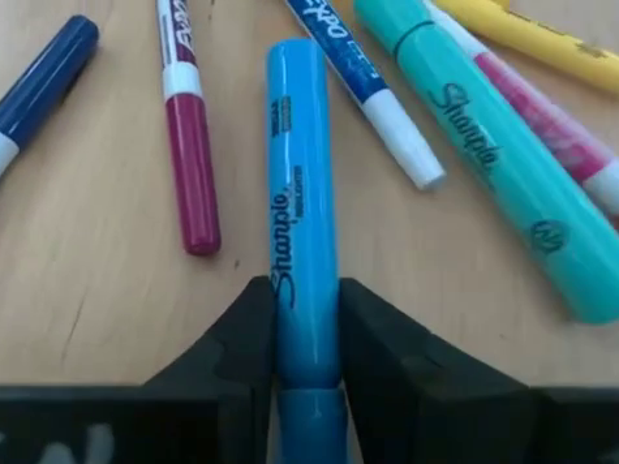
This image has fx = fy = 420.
Query: To put the teal highlighter at (507,176) on the opposite side of the light blue highlighter at (304,214) in the camera's view, should it be moved left or right? Answer in JSON.
Result: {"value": "left"}
Query: From the camera's view, which side of the teal highlighter at (507,176) should I push, left or right, to slide it toward the light blue highlighter at (304,214)? Answer in JSON.
Result: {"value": "right"}
